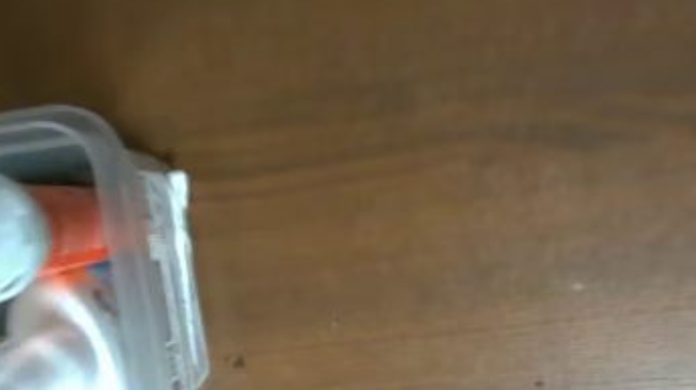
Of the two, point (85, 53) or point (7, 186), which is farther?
point (85, 53)

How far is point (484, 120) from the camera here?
0.955 ft

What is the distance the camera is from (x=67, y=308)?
0.199m

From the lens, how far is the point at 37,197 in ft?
0.564

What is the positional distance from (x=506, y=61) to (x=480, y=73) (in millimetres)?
12

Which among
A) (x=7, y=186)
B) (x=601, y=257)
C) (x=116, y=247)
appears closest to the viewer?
(x=7, y=186)

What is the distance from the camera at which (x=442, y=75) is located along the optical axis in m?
0.292

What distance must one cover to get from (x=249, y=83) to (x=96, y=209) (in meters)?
0.114

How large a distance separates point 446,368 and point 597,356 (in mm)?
66

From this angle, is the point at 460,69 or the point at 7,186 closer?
the point at 7,186

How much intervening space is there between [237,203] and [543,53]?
0.147m

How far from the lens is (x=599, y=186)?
289mm

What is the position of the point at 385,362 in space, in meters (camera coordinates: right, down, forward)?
(0.017, 0.076, 0.293)

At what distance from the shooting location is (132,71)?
29.9 cm

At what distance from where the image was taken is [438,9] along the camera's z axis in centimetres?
29.2

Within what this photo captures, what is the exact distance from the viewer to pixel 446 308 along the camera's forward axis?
11.48 inches

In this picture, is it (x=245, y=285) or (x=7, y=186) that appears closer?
(x=7, y=186)

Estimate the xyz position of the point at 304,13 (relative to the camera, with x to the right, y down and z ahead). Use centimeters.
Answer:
(-2.0, -7.9, 29.5)

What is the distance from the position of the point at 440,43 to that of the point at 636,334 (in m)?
0.152

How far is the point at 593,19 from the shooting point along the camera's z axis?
0.289 meters

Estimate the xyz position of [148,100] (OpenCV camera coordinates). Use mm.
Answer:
(-91, -43, 298)

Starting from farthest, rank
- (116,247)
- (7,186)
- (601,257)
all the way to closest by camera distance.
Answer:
1. (601,257)
2. (116,247)
3. (7,186)
